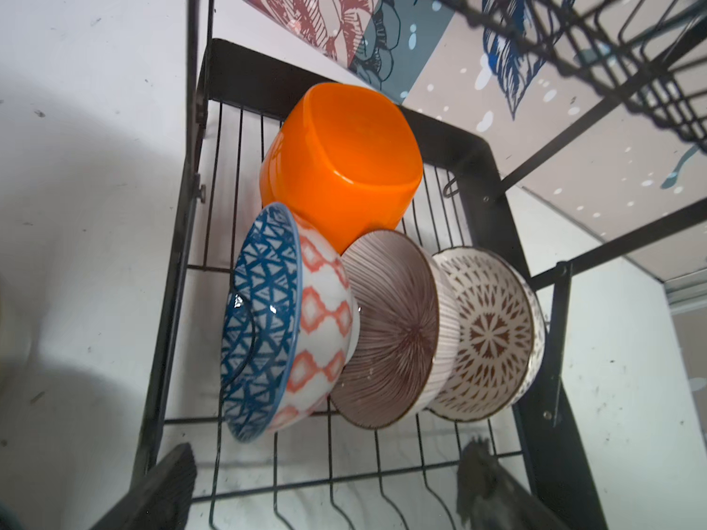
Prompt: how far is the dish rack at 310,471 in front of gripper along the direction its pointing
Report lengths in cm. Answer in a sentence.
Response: Projected onto the approach axis, the distance from the fingertips to the dish rack at 310,471 comes to 7.4 cm.

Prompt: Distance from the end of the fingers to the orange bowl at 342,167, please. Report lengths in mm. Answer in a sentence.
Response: The orange bowl at 342,167 is located 151 mm from the end effector's fingertips.

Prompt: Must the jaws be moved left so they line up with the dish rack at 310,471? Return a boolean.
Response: True

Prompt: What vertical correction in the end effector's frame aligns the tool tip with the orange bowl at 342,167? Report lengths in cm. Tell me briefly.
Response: Go 5.6 cm up.

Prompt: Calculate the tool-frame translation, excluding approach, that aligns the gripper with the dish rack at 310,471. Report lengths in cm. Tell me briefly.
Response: Go 1.0 cm left and 11.7 cm down.

